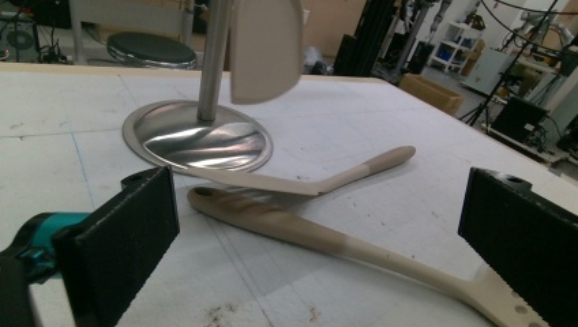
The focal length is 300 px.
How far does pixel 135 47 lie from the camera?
3.550 feet

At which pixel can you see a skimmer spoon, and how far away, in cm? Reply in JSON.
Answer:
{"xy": [321, 236], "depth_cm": 21.1}

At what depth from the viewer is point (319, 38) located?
3.164 meters

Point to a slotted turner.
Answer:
(307, 184)

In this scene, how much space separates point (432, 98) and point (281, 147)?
2.140 m

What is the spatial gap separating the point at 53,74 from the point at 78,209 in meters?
0.226

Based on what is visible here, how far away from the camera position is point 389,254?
213 mm

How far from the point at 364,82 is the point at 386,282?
54.7 cm

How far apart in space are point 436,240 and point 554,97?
3.515 metres

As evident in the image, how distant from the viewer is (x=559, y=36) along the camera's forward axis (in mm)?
3028

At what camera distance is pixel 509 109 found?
8.818ft

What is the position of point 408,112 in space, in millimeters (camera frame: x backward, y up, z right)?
(-579, 100, 233)

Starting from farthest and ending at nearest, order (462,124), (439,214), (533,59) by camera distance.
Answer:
(533,59) > (462,124) > (439,214)

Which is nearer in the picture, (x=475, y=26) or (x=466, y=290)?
(x=466, y=290)

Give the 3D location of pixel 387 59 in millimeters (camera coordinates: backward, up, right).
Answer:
(-3568, 1259, 1191)

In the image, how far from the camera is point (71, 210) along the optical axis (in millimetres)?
191

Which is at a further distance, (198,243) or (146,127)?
(146,127)

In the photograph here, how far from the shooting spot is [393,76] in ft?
11.087

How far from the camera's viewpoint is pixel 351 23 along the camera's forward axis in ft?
10.586
